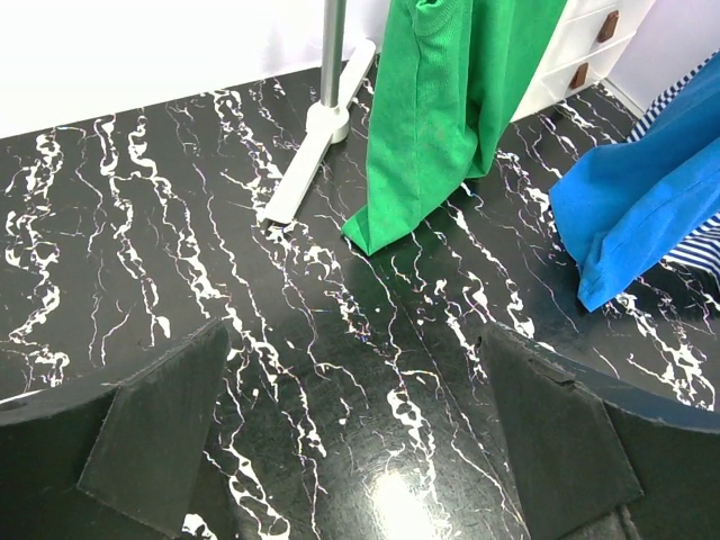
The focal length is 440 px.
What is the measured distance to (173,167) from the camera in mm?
563

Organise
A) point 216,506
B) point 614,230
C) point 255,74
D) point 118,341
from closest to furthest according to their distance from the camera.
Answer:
point 216,506, point 118,341, point 614,230, point 255,74

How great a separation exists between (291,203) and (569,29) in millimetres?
418

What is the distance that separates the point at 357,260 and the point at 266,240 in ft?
0.364

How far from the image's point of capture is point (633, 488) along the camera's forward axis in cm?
6.9

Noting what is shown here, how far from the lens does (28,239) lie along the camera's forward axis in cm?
49.4

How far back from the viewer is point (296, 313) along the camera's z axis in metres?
0.479

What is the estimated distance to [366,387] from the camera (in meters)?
0.446

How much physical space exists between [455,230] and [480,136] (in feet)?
0.405

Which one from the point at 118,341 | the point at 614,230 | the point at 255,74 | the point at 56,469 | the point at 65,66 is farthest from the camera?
the point at 255,74

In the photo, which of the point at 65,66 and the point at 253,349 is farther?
the point at 65,66

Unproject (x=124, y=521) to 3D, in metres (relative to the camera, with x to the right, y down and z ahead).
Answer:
(-0.047, 0.049, 0.086)

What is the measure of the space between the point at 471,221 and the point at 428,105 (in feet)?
0.686

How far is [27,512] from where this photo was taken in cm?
6.4

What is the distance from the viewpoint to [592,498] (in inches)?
3.22

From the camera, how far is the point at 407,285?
1.667 ft

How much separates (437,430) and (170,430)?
0.366m

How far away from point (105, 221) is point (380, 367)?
365 mm

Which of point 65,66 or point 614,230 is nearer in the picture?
point 614,230

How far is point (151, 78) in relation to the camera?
58.7cm

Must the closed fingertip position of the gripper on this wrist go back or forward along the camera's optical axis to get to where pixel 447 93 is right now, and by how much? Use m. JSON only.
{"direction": "forward", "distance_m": 0.230}

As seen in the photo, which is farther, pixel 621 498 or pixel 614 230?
pixel 614 230

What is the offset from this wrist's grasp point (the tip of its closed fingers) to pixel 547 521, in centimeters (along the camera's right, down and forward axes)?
(4.5, 3.8, -4.8)

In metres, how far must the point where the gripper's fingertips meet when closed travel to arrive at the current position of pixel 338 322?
0.331

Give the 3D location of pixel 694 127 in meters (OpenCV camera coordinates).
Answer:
(0.340, -0.150, 0.443)

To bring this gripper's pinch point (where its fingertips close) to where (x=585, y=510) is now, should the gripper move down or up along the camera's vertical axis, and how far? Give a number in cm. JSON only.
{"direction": "down", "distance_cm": 2.6}

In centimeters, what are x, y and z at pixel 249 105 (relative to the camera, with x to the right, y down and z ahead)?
(-16.3, -24.4, 63.1)
